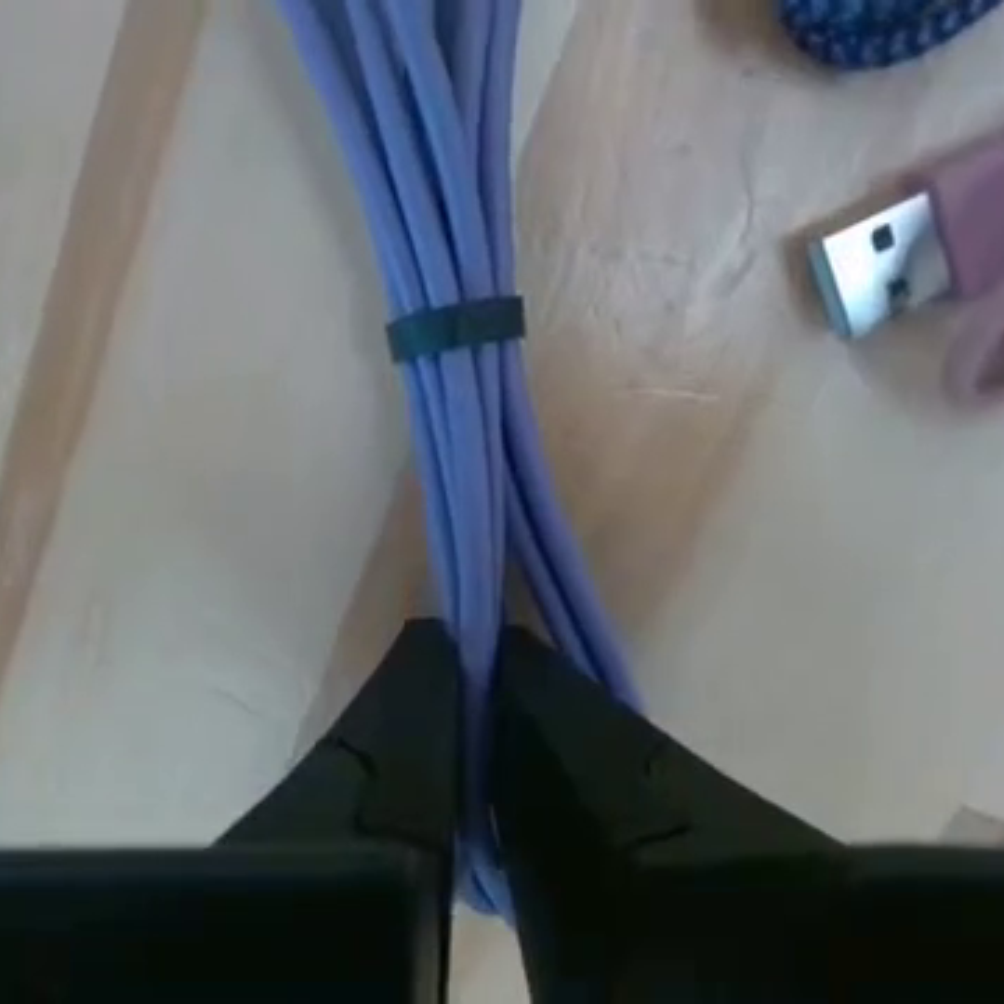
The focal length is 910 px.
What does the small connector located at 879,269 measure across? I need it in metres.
0.014 m
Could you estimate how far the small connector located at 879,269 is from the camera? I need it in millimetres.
100 mm
